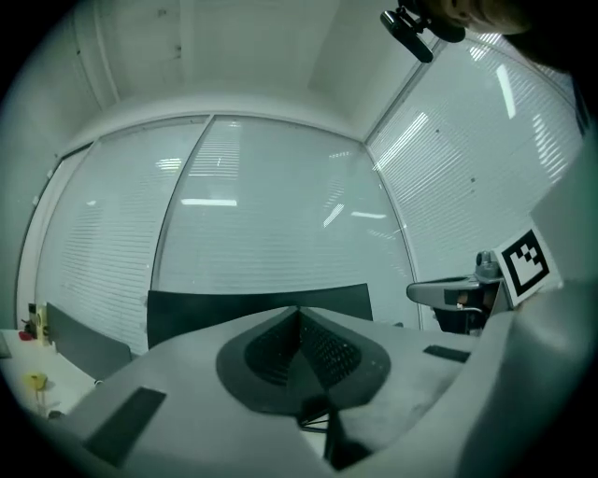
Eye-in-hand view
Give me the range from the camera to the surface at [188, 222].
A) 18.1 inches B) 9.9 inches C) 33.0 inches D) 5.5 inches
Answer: A
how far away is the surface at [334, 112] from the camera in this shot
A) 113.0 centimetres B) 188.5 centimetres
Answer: A
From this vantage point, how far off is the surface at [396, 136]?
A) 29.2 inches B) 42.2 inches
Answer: A
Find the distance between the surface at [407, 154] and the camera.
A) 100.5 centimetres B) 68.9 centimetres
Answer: B
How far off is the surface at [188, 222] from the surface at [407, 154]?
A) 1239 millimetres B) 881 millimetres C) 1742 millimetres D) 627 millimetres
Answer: A
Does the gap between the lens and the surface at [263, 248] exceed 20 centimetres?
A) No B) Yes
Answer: B
